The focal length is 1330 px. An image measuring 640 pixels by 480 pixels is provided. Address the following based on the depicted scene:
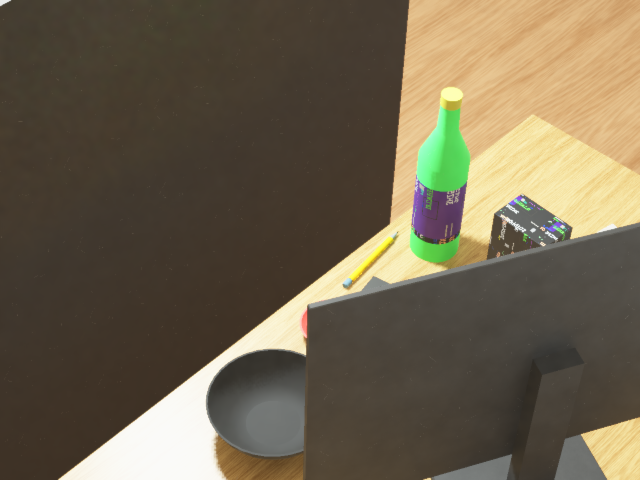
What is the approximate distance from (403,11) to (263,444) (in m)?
0.932

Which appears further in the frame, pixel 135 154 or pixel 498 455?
pixel 135 154

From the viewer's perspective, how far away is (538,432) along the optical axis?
1624mm

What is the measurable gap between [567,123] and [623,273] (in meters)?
2.087

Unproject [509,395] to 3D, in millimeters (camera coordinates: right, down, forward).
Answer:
(227, 186, 1593)

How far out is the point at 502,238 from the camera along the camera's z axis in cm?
188.8

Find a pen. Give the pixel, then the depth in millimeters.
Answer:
(368, 261), 2028 millimeters

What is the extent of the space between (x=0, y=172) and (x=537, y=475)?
82.0 centimetres

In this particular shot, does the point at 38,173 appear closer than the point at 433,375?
No

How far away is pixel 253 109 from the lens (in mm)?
2189

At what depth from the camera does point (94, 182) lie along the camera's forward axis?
197.5cm

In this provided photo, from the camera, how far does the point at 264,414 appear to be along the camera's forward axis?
182.9cm

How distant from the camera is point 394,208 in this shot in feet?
10.794

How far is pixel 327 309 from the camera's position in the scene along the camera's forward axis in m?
1.363

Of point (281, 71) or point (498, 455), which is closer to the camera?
point (498, 455)

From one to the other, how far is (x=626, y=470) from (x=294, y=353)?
47.4 cm

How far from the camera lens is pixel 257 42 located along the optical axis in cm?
210.1

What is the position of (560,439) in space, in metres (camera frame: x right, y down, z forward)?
(0.298, 0.248, 1.653)
